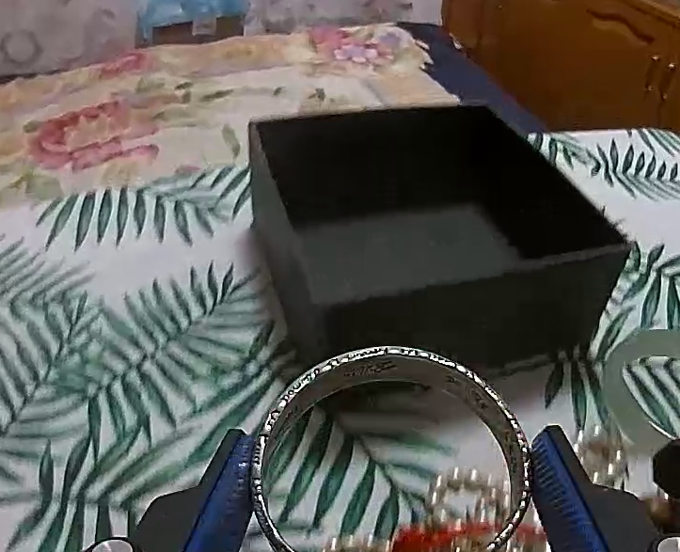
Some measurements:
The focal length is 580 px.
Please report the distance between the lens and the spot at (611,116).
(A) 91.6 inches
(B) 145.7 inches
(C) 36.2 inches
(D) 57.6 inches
(D)
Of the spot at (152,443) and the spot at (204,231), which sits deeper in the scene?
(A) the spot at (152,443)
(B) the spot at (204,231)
(B)
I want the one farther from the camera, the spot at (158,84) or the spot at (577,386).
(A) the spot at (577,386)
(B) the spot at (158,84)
(B)
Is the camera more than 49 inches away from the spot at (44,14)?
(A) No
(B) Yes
(B)
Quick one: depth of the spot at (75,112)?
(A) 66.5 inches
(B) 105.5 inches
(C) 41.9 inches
(C)
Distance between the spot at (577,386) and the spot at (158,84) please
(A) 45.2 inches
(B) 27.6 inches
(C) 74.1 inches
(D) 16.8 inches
(A)
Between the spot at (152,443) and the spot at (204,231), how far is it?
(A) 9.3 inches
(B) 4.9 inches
(B)
